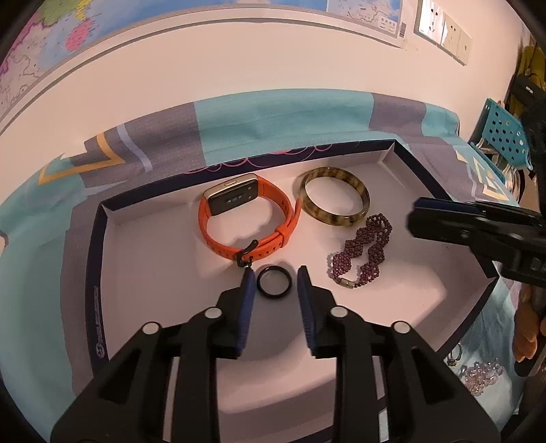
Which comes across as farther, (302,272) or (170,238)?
(170,238)

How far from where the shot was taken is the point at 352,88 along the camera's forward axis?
0.250 meters

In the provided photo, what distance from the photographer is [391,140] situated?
0.195m

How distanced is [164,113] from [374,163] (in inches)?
9.43

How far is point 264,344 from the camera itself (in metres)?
0.107

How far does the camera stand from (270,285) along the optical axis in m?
0.129

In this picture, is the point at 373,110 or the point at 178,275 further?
the point at 373,110

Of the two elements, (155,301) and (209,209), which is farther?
(209,209)

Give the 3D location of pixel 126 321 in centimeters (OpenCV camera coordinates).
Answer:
(-10.1, 6.9, 10.3)

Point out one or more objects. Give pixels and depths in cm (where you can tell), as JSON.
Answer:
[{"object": "white tray", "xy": [143, 259], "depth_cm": 13.1}, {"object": "black ring", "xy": [274, 283]}]

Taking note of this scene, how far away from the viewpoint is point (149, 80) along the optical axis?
0.511 feet

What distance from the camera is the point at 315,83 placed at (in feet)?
0.759

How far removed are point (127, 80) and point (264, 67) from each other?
15.7cm

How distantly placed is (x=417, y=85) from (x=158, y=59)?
0.424 metres

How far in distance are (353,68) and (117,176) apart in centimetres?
34.4

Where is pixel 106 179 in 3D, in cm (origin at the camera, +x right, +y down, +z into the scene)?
(-20.8, -5.0, 19.3)

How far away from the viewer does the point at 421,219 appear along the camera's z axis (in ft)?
0.333

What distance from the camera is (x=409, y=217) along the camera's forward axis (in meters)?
0.108
